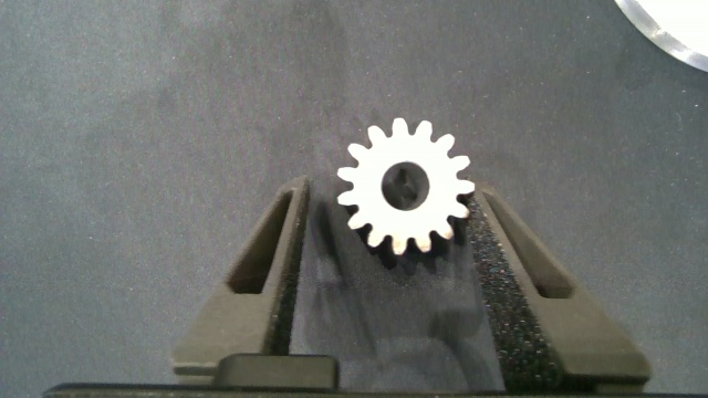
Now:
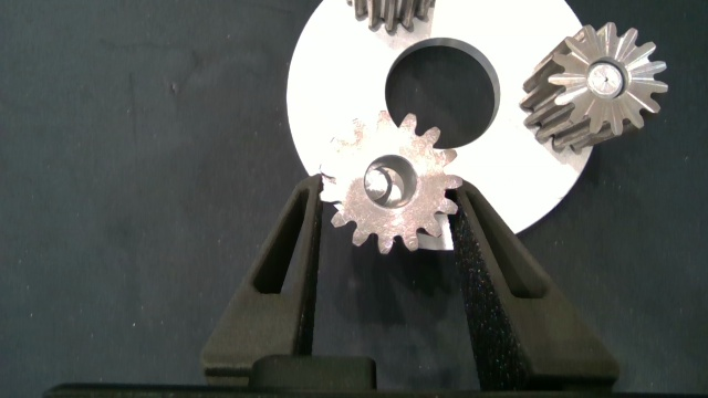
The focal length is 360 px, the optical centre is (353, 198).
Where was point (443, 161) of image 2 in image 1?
moved
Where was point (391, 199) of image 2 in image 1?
moved
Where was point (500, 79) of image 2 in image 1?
out of view
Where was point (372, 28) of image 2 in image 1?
out of view
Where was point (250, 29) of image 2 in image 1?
out of view
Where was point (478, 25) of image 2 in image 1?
out of view
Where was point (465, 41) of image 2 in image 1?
out of view
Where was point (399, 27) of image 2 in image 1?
out of view
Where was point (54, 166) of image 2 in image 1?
out of view
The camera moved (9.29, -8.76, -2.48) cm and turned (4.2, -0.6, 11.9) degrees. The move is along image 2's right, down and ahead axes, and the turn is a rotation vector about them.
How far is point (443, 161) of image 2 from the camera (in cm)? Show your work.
Match in image 1: it moved, so can't triangulate
Depth by eye ≈ 10.8 cm
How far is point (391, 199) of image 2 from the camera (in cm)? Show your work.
Match in image 1: it moved, so can't triangulate
Depth by eye ≈ 11.3 cm
